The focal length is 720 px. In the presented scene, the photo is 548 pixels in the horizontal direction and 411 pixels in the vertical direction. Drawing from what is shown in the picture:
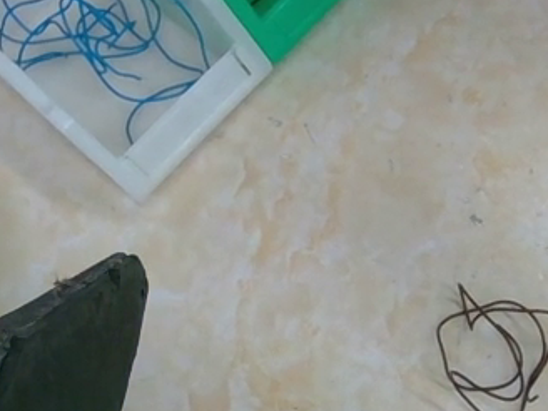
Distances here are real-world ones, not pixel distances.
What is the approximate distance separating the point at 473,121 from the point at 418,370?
0.538 feet

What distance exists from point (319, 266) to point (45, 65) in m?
0.236

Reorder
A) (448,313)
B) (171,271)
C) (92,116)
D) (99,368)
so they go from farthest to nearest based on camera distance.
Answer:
1. (92,116)
2. (171,271)
3. (448,313)
4. (99,368)

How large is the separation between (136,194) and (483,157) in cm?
21.8

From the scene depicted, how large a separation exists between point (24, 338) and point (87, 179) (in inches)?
15.52

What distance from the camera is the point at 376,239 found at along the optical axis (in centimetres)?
44.8

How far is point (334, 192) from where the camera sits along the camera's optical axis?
461 millimetres

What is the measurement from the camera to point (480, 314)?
425 millimetres

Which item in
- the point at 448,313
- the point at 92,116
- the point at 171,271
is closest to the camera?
the point at 448,313

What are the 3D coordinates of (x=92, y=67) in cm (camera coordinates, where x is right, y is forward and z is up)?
(-12.3, 50.6, 9.5)

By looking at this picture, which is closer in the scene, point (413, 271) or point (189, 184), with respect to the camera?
point (413, 271)

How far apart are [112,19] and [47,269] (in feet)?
0.582

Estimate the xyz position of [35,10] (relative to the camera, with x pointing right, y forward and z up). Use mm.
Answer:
(-161, 507, 133)

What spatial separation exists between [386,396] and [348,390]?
0.075 feet

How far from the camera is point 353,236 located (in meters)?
0.451

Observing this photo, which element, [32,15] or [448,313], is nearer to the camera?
[448,313]

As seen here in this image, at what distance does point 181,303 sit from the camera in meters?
0.454

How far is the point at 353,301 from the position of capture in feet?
1.442

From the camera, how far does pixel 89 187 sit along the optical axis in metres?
0.484

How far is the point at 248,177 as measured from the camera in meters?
0.472

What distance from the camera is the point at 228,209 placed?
46.7 centimetres

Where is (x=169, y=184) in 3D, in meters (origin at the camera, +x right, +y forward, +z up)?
(-0.066, 0.478, 0.014)

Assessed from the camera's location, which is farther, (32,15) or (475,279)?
(32,15)
